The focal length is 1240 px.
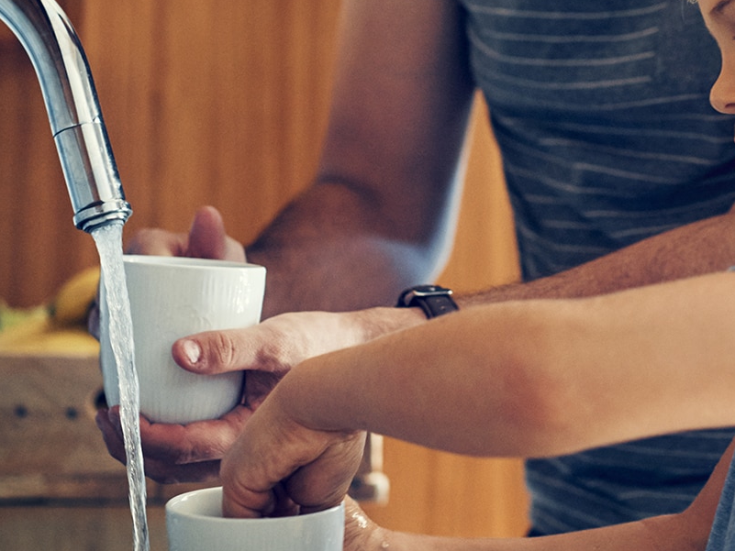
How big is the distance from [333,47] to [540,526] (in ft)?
3.29

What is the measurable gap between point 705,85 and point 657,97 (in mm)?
44

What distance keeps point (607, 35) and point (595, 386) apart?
65 centimetres

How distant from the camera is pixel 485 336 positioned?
1.47ft

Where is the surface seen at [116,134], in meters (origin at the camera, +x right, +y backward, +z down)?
(-0.37, -1.87, -0.21)

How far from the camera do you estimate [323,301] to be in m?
1.08

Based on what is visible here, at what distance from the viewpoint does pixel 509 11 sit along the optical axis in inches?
41.6

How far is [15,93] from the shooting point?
5.82 ft

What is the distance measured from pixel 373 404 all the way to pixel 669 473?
54 centimetres

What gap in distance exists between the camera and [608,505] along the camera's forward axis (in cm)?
100

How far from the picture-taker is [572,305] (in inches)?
17.5

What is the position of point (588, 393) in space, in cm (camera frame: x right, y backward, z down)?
(8, -43, 4)

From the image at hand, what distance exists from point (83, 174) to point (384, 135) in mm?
779

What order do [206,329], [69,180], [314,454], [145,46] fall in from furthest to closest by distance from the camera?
[145,46], [206,329], [314,454], [69,180]

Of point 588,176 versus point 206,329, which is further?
point 588,176

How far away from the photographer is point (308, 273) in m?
1.08

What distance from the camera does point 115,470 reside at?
1290mm

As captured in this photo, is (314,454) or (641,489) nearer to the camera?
(314,454)

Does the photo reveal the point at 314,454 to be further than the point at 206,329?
No

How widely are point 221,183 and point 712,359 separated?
1506 millimetres

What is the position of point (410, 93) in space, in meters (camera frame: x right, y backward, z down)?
(0.04, -1.20, -0.18)

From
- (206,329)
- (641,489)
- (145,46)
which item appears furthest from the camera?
(145,46)

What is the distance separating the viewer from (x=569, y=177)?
3.48 ft
